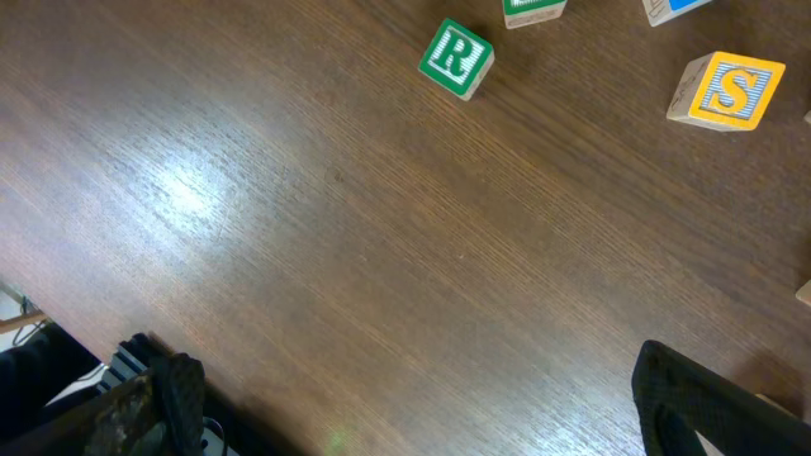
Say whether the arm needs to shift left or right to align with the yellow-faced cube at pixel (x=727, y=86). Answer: Right
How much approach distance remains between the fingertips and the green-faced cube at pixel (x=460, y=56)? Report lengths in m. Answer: Approx. 0.164 metres
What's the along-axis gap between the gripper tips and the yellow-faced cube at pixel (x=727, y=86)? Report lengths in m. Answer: Approx. 0.129 metres
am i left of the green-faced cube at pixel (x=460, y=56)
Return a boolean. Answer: True
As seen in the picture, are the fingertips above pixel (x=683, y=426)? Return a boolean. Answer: True
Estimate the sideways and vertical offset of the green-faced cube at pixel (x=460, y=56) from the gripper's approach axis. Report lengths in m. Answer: 0.029 metres right; 0.059 metres up
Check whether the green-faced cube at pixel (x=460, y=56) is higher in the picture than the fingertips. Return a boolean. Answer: True
